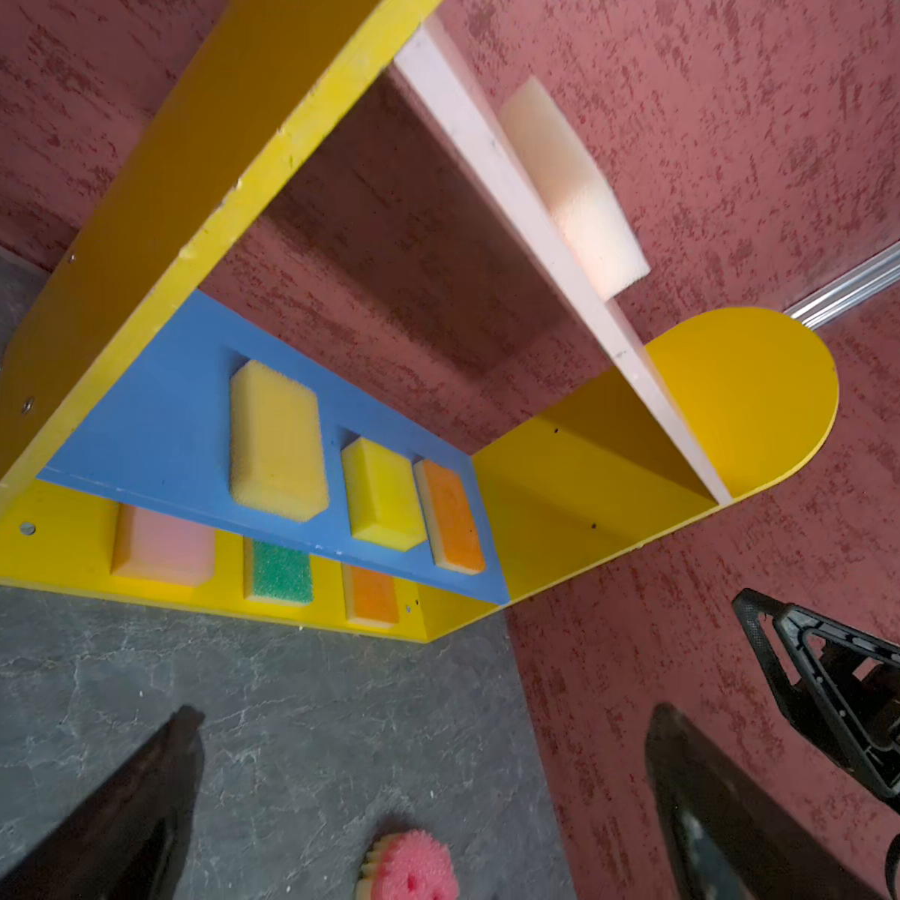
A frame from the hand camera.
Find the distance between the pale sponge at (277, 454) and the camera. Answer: I'd estimate 37.3 centimetres.
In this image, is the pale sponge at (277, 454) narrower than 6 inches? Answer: yes
